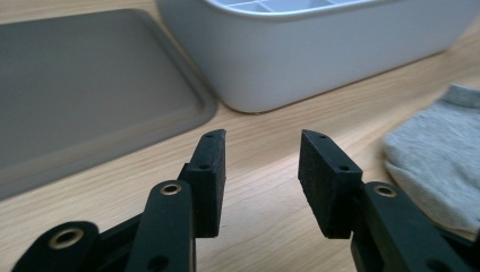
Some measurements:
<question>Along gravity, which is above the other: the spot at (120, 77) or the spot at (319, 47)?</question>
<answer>The spot at (319, 47).</answer>
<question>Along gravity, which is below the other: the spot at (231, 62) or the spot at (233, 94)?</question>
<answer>The spot at (233, 94).</answer>
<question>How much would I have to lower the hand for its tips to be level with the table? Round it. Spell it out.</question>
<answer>Four centimetres.</answer>
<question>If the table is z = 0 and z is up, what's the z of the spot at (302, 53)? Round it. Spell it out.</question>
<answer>Five centimetres.</answer>
